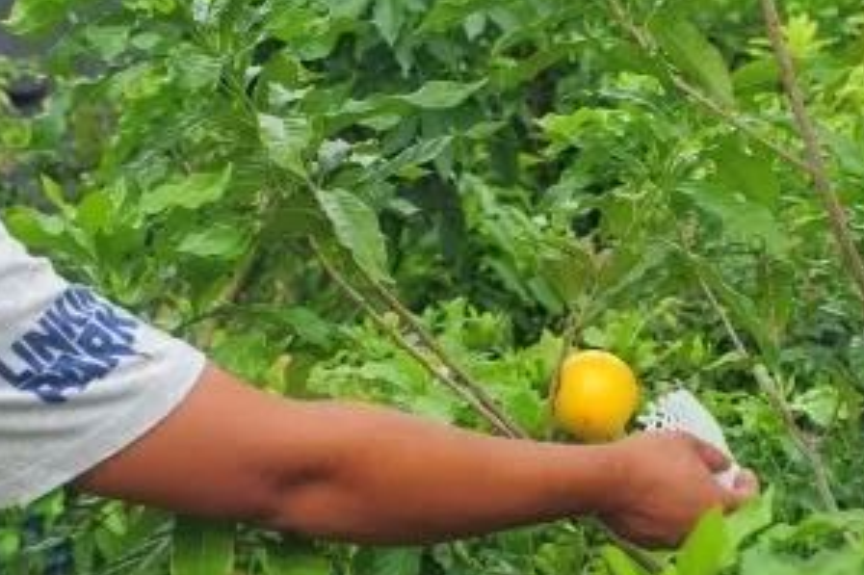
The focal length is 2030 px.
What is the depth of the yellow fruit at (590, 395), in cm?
232.2
